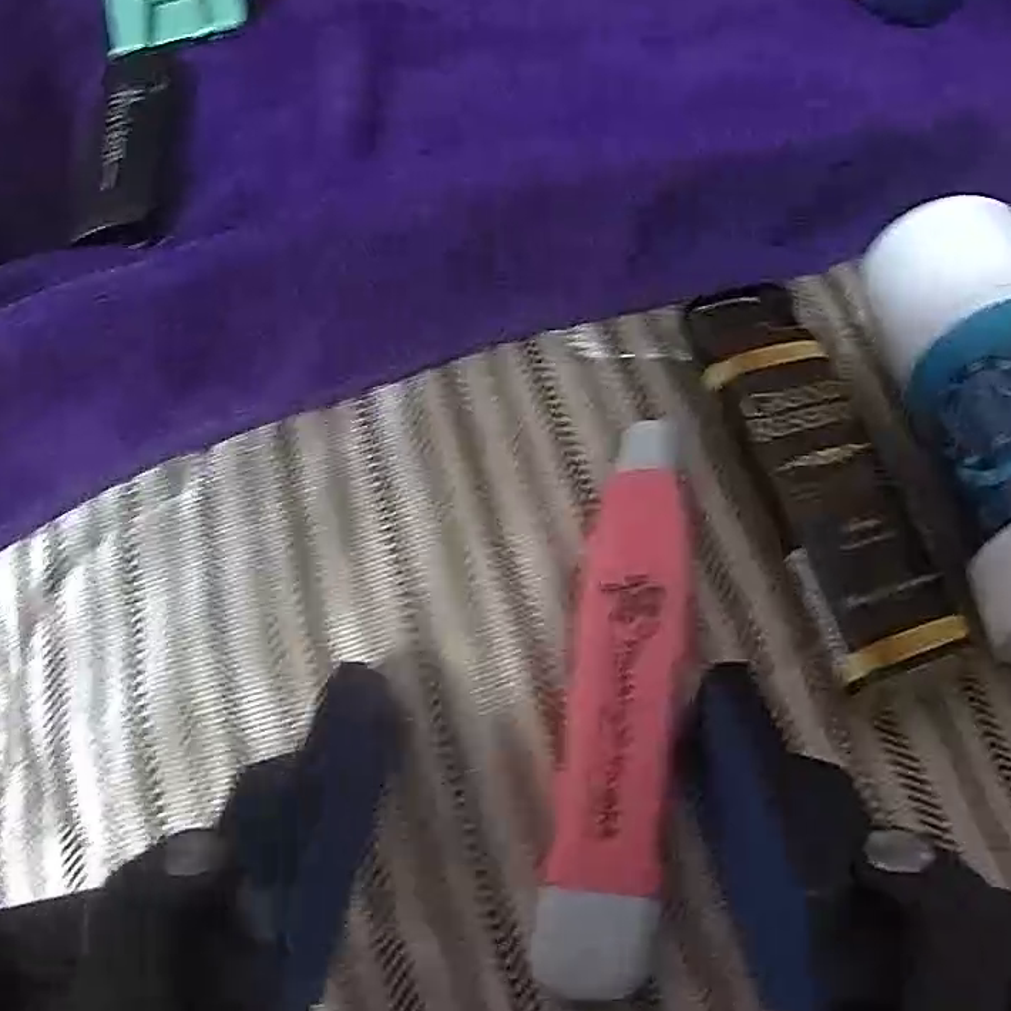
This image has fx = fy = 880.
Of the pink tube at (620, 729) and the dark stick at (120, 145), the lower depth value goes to the pink tube.
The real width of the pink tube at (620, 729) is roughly 1.6 cm.
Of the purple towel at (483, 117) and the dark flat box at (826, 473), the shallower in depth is the dark flat box.
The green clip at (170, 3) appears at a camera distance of 21.7 cm.
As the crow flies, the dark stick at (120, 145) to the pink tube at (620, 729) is 17.1 cm.
